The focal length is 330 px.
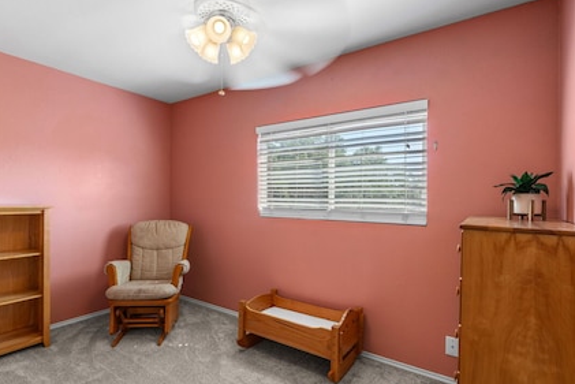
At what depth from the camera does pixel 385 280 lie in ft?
8.01

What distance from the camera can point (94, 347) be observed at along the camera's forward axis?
2421mm

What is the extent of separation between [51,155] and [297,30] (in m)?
2.35

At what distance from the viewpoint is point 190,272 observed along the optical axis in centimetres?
361

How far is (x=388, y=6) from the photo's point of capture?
2004mm

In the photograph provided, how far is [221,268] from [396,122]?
85.2 inches

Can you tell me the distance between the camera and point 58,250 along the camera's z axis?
2752 millimetres

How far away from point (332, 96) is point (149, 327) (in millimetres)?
2542

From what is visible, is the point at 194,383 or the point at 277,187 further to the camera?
the point at 277,187

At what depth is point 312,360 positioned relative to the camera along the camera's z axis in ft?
7.91

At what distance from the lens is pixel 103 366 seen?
216 centimetres

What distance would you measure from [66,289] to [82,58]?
6.74 ft

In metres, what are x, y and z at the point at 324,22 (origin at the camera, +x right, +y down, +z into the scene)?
(0.22, -1.09, 2.15)

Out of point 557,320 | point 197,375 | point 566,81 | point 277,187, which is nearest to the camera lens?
point 557,320

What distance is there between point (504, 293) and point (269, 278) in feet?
6.65

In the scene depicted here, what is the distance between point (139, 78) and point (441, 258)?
297 cm

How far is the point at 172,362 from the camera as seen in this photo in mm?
2279

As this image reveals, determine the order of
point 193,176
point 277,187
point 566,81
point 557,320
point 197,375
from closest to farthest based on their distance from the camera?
point 557,320, point 566,81, point 197,375, point 277,187, point 193,176

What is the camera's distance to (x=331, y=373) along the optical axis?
6.97ft

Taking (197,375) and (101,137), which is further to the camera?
(101,137)

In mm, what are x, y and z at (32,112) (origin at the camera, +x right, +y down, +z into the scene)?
(-2202, -679, 2582)

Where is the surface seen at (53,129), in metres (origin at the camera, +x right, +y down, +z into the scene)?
(-2.12, -0.57, 2.73)

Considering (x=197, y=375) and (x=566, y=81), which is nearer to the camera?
(x=566, y=81)
